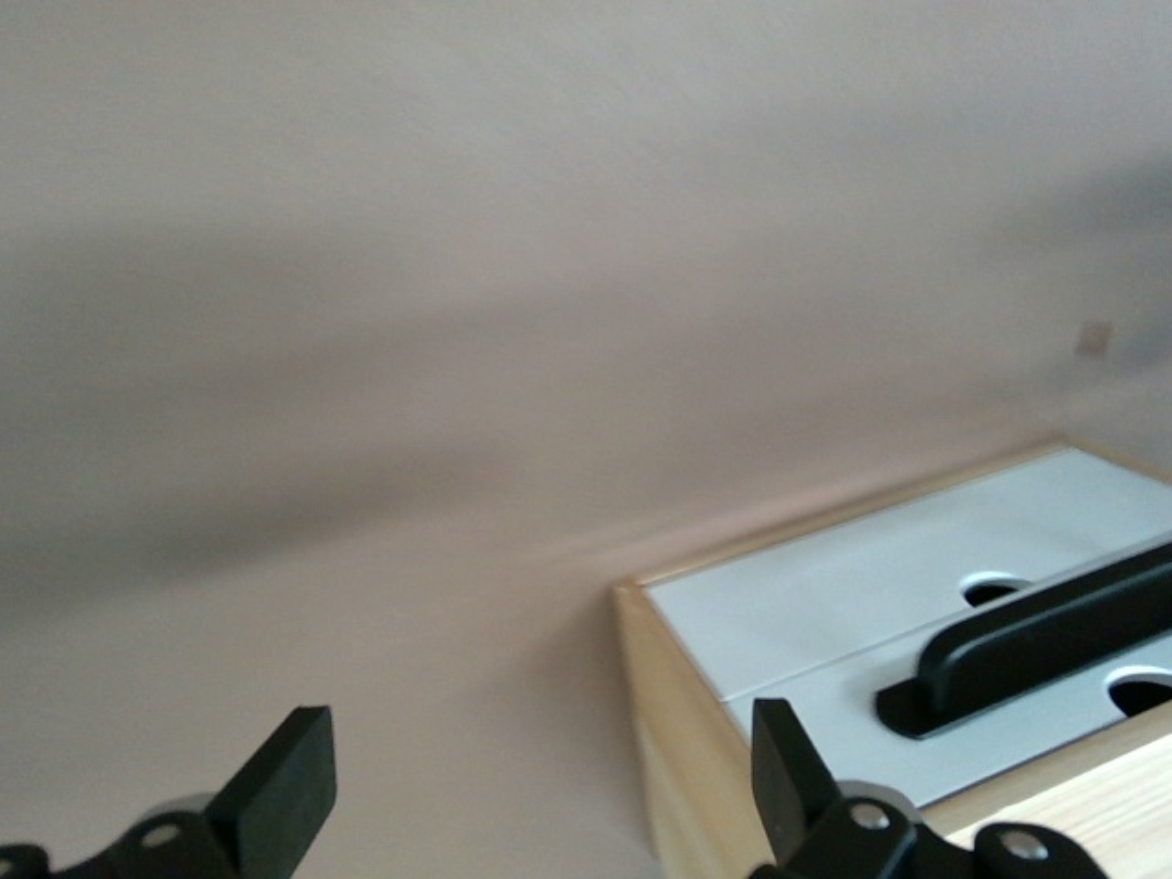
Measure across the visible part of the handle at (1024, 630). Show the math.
Physical span ≈ 3.8 cm
Opposite edges: (1012, 601), (1046, 682)
Span in the image = √((1046 - 1012)² + (682 - 601)²) = 88 px
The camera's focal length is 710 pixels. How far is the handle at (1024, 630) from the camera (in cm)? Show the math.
Distance from the camera = focal length · physical span / span in the image = 710 · 3.8 / 88 = 30.7 cm
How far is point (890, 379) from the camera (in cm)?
43.4
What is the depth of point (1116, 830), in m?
0.284
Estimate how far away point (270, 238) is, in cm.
30.2
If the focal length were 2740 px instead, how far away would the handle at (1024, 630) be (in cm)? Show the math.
Distance from the camera = focal length · physical span / span in the image = 2740 · 3.8 / 88 = 118.3 cm
